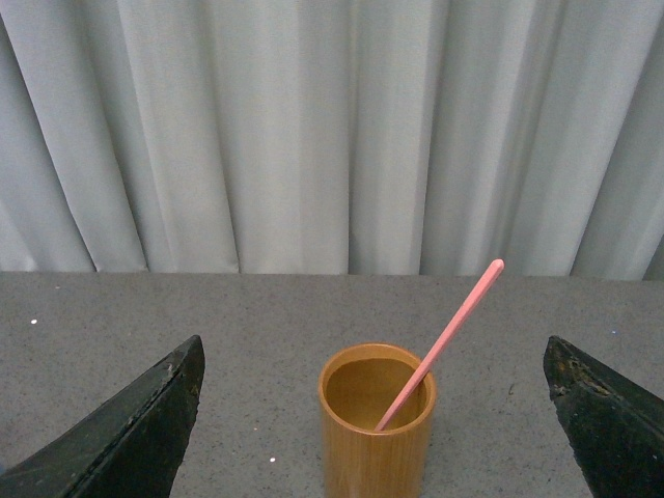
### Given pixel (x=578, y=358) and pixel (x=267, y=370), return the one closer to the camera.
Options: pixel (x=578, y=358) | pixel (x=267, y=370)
pixel (x=578, y=358)

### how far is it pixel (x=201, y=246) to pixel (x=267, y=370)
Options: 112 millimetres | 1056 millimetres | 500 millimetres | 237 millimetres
237 millimetres

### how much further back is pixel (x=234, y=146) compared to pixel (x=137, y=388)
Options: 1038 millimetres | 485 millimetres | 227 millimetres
485 millimetres

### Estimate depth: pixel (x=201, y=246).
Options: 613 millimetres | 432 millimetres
613 millimetres

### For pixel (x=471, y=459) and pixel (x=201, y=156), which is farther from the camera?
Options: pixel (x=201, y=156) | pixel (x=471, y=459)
pixel (x=201, y=156)

